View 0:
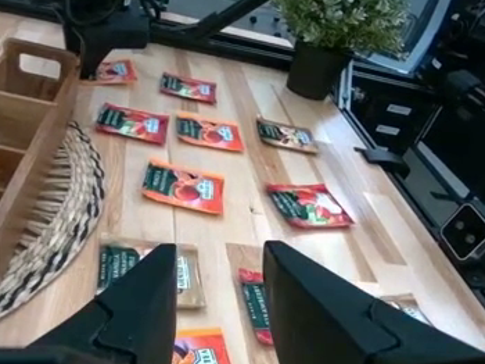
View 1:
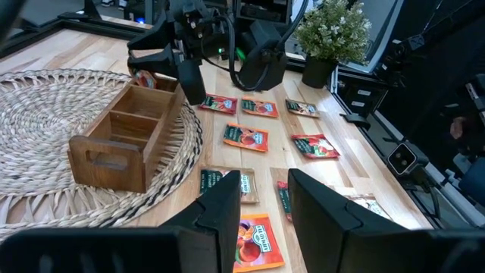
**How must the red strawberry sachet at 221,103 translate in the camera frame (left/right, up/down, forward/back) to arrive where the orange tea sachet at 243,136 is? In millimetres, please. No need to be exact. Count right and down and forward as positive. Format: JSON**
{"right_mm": 44, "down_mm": 67, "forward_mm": -70}

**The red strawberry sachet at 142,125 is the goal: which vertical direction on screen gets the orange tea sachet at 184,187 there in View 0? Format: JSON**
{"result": "up"}

